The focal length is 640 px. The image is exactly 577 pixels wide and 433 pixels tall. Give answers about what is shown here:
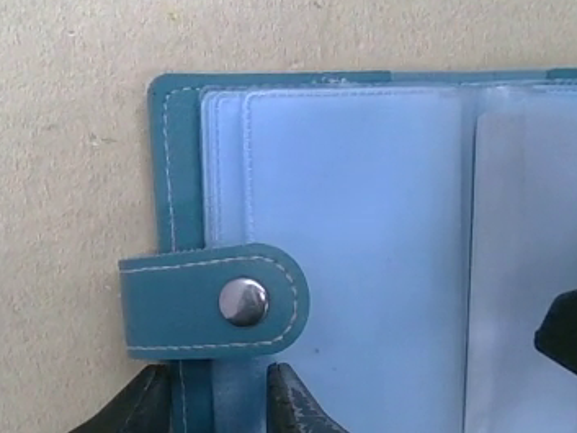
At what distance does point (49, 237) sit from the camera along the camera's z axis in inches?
5.57

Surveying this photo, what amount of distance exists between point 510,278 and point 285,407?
0.08 meters

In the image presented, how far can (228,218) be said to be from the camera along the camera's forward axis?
5.66 inches

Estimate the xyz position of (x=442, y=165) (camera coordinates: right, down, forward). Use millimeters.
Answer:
(37, -12, 157)

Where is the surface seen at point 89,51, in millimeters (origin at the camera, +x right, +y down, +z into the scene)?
(-45, -37, 144)

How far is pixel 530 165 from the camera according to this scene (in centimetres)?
16.4

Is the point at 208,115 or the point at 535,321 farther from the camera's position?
the point at 535,321

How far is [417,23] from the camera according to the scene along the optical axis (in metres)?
0.17

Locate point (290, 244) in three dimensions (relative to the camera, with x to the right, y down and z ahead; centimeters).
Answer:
(0.0, 0.7, 14.8)

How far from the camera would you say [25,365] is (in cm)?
14.0

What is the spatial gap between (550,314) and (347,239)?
0.155ft

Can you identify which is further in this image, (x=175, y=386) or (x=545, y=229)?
(x=545, y=229)

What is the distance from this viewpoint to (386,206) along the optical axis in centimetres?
15.4

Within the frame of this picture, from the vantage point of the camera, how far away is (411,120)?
0.508 feet

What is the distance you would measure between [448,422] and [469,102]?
8.0 centimetres

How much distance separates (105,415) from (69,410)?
0.05 meters

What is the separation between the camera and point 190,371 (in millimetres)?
144

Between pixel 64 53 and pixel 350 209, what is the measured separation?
74 mm

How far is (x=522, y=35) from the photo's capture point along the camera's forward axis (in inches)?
6.91

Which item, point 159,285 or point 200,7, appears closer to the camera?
point 159,285

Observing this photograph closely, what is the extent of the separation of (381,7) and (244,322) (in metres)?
0.09
